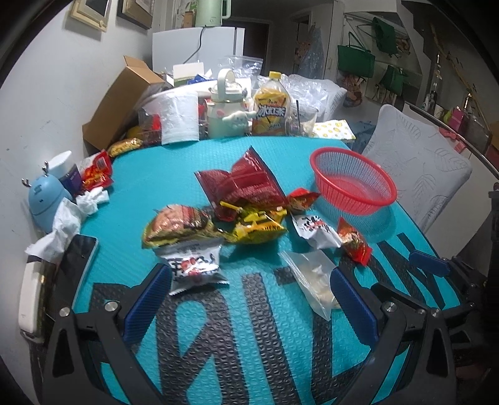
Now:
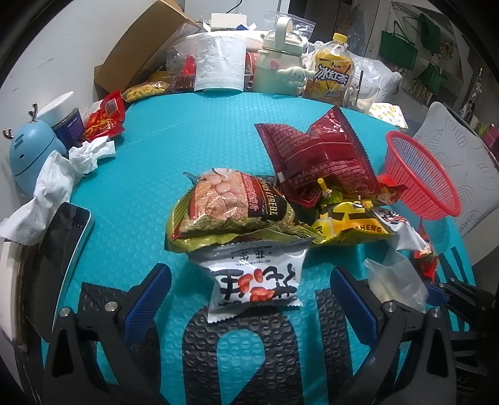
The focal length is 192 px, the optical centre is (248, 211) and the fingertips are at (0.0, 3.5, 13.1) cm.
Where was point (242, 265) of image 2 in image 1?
[183, 255]
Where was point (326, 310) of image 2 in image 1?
[250, 288]
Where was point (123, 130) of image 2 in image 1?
[112, 182]
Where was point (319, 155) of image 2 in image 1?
[232, 186]
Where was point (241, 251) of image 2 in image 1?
[182, 248]
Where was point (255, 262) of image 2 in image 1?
[191, 253]
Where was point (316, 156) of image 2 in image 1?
[230, 187]
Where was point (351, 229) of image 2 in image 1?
[256, 230]
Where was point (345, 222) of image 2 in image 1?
[254, 227]
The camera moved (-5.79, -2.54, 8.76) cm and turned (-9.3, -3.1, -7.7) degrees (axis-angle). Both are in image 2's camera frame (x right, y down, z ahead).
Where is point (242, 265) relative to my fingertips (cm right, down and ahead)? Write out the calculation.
Match in image 1: (183, 255)
Lens distortion: too large to triangulate
Estimated depth ≈ 10.9 cm
Right of the camera = (x - centre x) × depth / focal length = (242 - 248) × 10.9 / 192 = -0.3 cm
Down from the camera = (y - centre y) × depth / focal length = (265 - 211) × 10.9 / 192 = 3.1 cm
Offset = (right, down, depth) - fingertips = (-0.3, 3.1, 10.9) - (0.0, 3.5, 13.1) = (-0.3, -0.4, -2.2) cm
If I closed now, would that point be between the fingertips? yes
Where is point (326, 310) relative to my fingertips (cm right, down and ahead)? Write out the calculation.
Match in image 1: (250, 288)
Lens distortion: too large to triangulate
Estimated depth ≈ 12.8 cm
Right of the camera ≈ 6.1 cm
Down from the camera ≈ 7.8 cm
Offset = (right, down, depth) - fingertips = (6.1, 7.8, 12.8) - (0.0, 3.5, 13.1) = (6.1, 4.3, -0.3) cm
If I closed now, would that point be between the fingertips? no
